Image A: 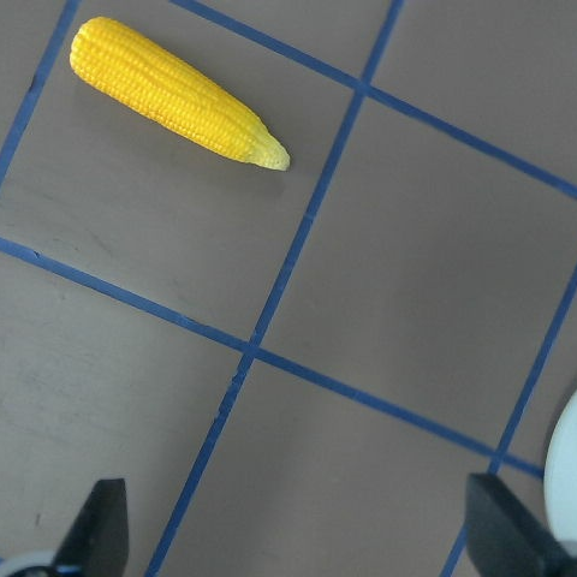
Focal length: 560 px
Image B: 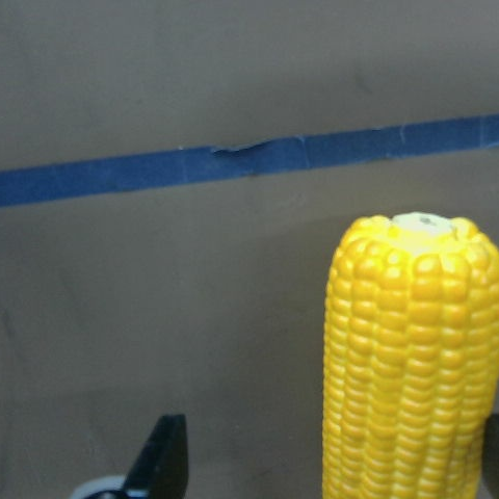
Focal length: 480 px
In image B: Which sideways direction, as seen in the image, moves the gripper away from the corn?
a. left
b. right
a
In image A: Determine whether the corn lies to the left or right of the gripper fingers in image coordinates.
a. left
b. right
a
